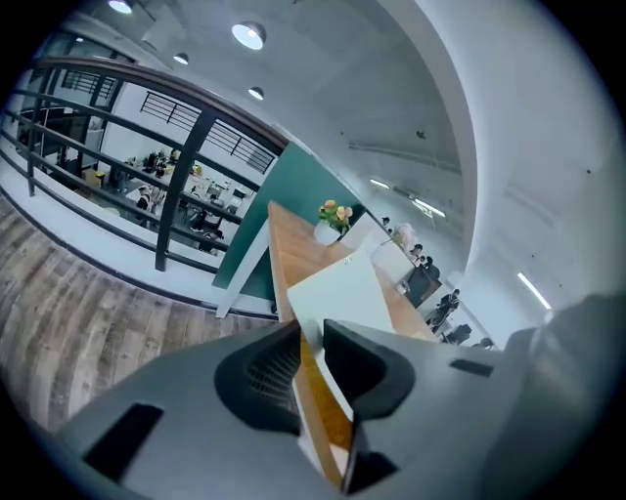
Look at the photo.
Measure the straight-line distance from the point at [297, 122] to the point at [298, 271]. (Unit: metres) Answer: 6.27 meters
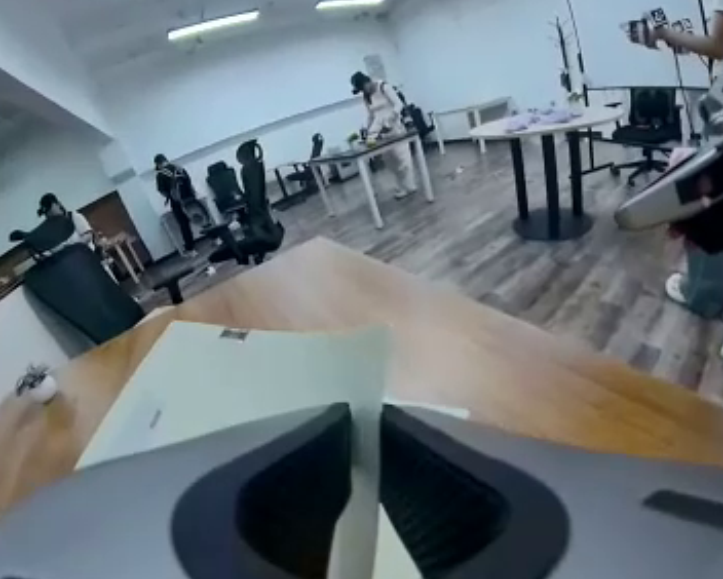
Measure the straight-line distance from the point at [81, 339] to the point at [116, 165]. (Unit: metres) Answer: 4.13 meters
